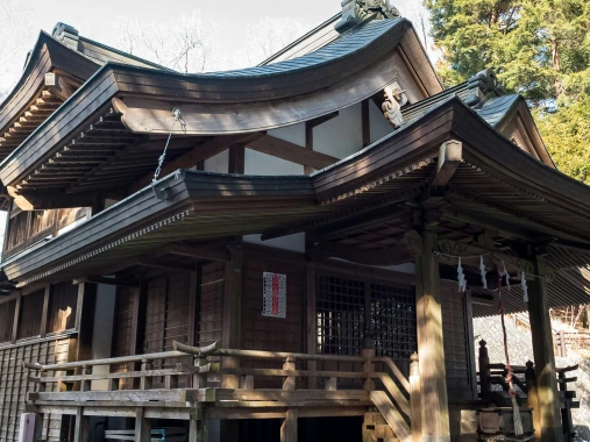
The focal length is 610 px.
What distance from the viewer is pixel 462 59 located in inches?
1006

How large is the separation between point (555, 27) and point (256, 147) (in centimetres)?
1952

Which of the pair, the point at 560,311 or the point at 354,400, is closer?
the point at 354,400

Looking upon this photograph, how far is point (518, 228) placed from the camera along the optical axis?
8.09m

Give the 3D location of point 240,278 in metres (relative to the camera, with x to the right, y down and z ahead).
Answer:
(-0.68, 0.72, 7.59)

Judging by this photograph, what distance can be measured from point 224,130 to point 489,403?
4.81 meters

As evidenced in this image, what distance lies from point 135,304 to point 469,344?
574 centimetres

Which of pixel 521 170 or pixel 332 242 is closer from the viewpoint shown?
pixel 521 170

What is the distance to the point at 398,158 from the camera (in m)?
5.58

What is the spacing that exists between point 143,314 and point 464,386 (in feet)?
17.9

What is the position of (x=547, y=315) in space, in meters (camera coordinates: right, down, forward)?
(3.46, 1.30, 8.25)

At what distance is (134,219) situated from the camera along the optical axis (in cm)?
639

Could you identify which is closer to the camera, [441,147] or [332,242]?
[441,147]

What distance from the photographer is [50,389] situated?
416 inches

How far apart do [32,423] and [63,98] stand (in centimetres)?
478

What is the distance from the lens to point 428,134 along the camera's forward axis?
5267mm

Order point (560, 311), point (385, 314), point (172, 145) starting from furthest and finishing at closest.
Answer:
point (560, 311), point (385, 314), point (172, 145)

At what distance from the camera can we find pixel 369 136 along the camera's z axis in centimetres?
964

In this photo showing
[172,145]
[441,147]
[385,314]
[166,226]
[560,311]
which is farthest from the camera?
[560,311]

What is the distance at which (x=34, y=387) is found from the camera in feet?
35.4

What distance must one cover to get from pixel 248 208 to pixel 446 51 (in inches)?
906

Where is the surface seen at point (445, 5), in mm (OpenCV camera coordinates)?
(6743, -9694, 26928)

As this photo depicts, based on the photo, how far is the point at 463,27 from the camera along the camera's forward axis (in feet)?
84.5
